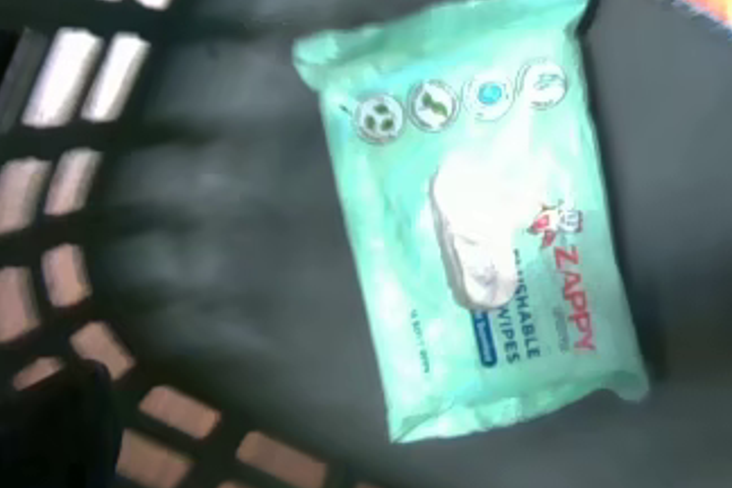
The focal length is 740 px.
How far must the arm move sideways so the gripper is aligned with the bag at pixel (448,86)? A rough figure will do.

Left by 3 mm.

How far to go forward till I'm level with the bag at pixel (448,86)?
A: 121 mm B: 71 mm

A

